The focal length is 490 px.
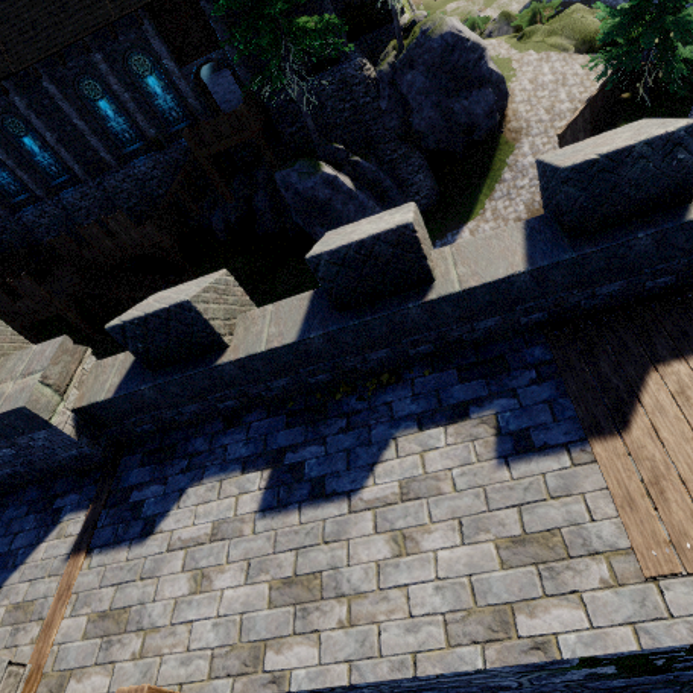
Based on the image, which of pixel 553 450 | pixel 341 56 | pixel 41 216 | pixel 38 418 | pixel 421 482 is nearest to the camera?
pixel 553 450

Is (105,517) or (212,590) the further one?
(105,517)

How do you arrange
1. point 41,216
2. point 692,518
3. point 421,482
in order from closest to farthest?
point 692,518
point 421,482
point 41,216

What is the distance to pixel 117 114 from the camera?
24941 mm

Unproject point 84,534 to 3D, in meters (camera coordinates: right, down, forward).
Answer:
(-3.67, 2.60, 7.23)

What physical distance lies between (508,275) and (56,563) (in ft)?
23.5

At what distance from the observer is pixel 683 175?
492cm

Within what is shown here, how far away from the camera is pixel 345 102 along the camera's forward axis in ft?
77.8

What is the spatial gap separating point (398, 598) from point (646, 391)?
132 inches

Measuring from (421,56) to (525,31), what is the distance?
567 inches

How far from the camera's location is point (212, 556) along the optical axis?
6135mm

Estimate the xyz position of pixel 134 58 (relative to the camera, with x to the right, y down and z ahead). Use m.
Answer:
(-10.19, -13.96, 22.94)

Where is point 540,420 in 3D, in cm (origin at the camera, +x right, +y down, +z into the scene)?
(220, 81, 547)

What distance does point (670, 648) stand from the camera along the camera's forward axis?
12.9 feet

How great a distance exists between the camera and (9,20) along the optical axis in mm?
22265

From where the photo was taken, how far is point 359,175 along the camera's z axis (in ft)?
78.6

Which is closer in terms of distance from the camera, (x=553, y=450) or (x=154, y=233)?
(x=553, y=450)

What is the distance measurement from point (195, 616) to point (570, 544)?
4.11 meters

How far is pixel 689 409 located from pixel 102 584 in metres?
7.17

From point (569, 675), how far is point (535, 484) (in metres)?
1.65

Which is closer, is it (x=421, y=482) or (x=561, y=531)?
(x=561, y=531)

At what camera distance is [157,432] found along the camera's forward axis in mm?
7968

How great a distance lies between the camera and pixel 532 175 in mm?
22782
